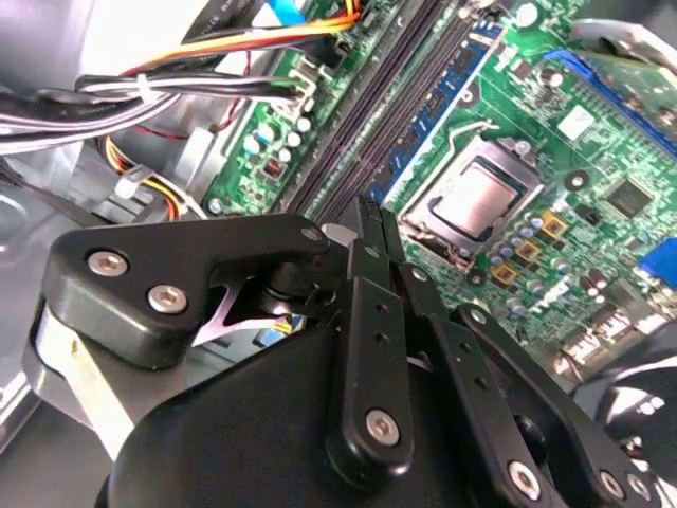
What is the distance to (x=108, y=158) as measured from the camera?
0.608 ft

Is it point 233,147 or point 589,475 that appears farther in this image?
point 233,147

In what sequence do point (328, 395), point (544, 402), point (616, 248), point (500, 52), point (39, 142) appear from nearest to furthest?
1. point (328, 395)
2. point (544, 402)
3. point (39, 142)
4. point (500, 52)
5. point (616, 248)

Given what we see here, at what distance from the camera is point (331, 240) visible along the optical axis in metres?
0.133

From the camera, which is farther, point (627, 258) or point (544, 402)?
point (627, 258)

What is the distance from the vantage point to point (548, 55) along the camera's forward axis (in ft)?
0.557

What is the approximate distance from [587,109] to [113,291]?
21.2 cm

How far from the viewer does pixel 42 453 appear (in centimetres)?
19.4

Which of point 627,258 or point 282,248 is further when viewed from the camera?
point 627,258

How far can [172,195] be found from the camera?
0.677 feet

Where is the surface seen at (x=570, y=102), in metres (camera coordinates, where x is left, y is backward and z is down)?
(-0.109, -0.193, -0.069)

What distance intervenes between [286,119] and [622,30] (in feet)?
0.437

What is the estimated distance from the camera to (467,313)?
12.2cm

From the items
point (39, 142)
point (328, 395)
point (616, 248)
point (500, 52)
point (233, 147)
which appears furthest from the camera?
point (616, 248)

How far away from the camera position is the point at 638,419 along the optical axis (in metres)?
0.192

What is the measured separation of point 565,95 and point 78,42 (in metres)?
0.235

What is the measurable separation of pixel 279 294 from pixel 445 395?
0.160 feet

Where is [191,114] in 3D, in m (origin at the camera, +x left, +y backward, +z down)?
(0.076, -0.220, -0.071)

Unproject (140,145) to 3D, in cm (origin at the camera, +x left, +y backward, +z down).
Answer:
(10.8, -22.8, -5.8)

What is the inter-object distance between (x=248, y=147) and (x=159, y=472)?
172 millimetres

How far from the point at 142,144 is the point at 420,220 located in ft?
0.516

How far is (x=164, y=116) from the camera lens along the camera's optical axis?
0.724 ft

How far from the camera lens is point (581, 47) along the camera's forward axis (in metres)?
0.181
